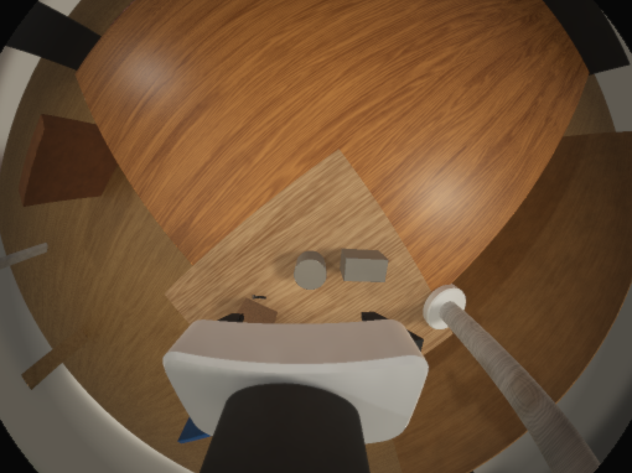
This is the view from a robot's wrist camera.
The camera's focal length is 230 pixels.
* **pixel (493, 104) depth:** 300 mm.
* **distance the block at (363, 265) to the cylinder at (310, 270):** 74 mm.
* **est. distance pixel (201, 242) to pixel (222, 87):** 266 mm.
